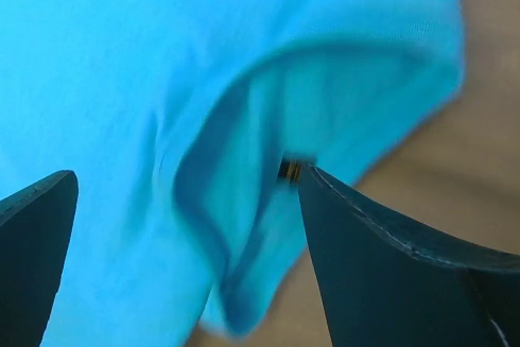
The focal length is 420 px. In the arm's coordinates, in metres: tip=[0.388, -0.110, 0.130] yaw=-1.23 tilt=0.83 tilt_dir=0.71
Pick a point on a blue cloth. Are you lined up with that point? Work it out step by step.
Blue cloth: at (158, 30)
Going straight down, the gripper lands at: (259, 137)
Gap right in the image ≈ -0.062 m
Gap up in the image ≈ 0.064 m
Image right, in the arm's axes = (cos(yaw), sin(yaw)) = (cos(-1.23), sin(-1.23)) = (0.334, -0.942)
Image up, in the arm's axes = (-sin(yaw), cos(yaw)) = (0.942, 0.334)
Move = gap right × image right + gap up × image up = -0.062 × (0.334, -0.942) + 0.064 × (0.942, 0.334) = (0.040, 0.080) m
Target = tip + move = (0.388, -0.110) + (0.040, 0.080) = (0.428, -0.030) m
Length of the move = √(0.040² + 0.080²) = 0.089 m
Lined up (within 0.02 m)? 0.089 ≥ 0.02, so no
